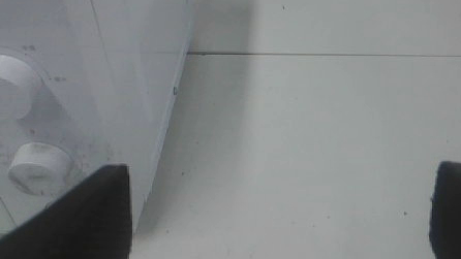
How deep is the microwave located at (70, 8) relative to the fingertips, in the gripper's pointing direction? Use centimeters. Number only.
17.5
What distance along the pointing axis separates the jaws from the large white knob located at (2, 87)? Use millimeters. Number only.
167
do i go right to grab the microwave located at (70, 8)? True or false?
false
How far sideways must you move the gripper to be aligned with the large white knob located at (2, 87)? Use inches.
5.9 left
